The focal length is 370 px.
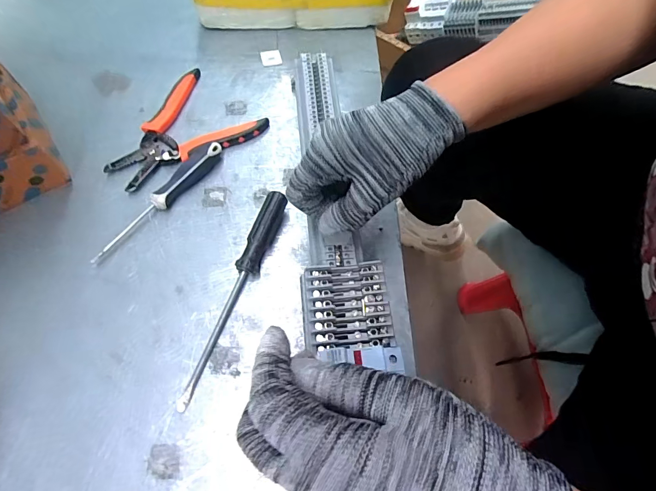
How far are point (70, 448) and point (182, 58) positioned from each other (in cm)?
42.0

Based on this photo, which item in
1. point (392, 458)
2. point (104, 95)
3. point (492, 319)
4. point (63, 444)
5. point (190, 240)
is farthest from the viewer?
point (492, 319)

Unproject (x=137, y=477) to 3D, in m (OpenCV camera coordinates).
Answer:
(-0.140, 0.170, 0.270)

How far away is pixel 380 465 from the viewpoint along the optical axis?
14.0cm

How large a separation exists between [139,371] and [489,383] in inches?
25.33

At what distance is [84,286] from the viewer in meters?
0.326

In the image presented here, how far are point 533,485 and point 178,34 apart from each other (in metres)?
0.557

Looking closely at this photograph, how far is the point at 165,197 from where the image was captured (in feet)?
1.155

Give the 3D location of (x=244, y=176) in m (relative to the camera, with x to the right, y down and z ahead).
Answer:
(-0.088, -0.072, 0.384)

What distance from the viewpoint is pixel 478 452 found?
15.1 centimetres

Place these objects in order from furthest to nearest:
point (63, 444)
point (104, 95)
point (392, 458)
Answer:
point (104, 95)
point (63, 444)
point (392, 458)

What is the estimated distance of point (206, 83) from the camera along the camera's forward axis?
0.437 meters

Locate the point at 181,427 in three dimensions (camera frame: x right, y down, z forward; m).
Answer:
(-0.114, 0.141, 0.285)

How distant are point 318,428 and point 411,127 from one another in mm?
189

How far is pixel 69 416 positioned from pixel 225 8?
463 mm

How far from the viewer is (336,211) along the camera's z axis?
26.8 cm

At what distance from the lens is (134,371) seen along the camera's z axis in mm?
301

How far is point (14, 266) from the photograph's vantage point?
332mm

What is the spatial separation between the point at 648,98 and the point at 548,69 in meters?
0.241

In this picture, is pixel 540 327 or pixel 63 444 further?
pixel 540 327

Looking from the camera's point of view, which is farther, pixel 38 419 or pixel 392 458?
pixel 38 419

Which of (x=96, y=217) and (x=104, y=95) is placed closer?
(x=96, y=217)

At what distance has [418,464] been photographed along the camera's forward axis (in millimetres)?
142
